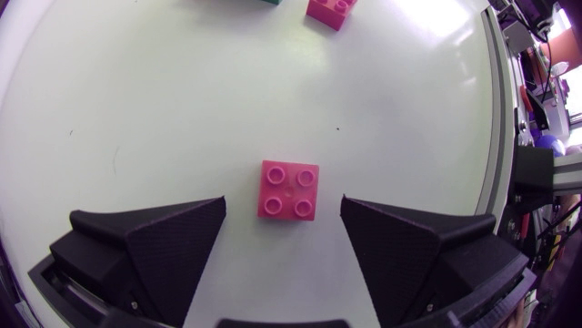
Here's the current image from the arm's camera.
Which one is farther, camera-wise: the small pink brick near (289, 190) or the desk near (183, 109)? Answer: When the small pink brick near (289, 190) and the desk near (183, 109) are compared by camera distance, the farther is the desk.
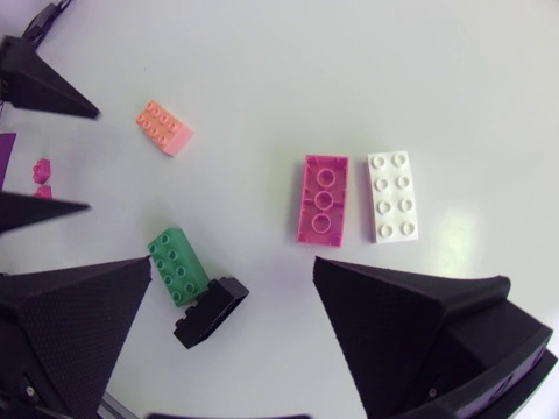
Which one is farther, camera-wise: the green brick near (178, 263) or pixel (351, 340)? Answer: When the green brick near (178, 263) and pixel (351, 340) are compared by camera distance, the farther is the green brick near (178, 263).
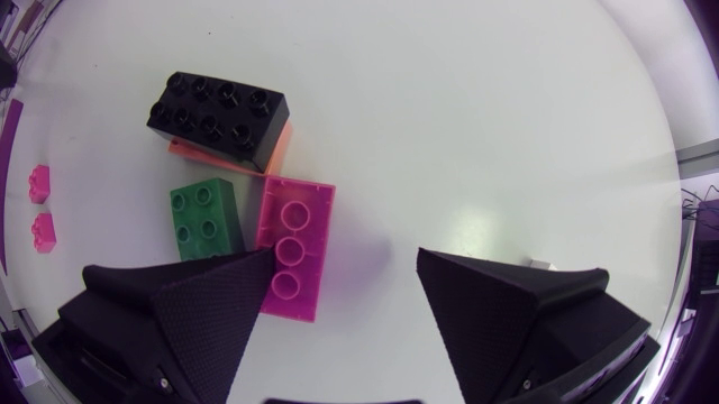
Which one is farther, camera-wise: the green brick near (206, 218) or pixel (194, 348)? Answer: When the green brick near (206, 218) and pixel (194, 348) are compared by camera distance, the farther is the green brick near (206, 218).
